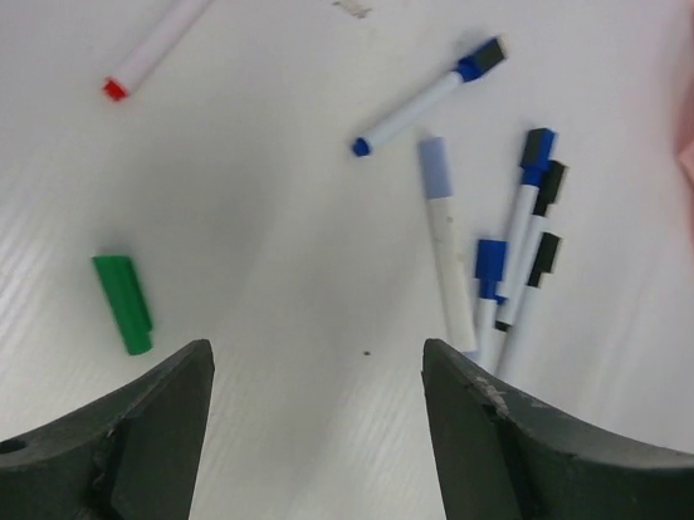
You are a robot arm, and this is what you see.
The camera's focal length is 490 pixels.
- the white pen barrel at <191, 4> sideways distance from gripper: Left by 4.9 centimeters
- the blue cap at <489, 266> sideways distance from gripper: Right by 9.6 centimeters
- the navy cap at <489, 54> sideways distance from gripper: Right by 9.1 centimeters
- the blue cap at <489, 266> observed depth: 27.3 centimeters
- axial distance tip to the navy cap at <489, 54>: 17.4 centimeters
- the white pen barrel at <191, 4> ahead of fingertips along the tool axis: 13.1 centimeters
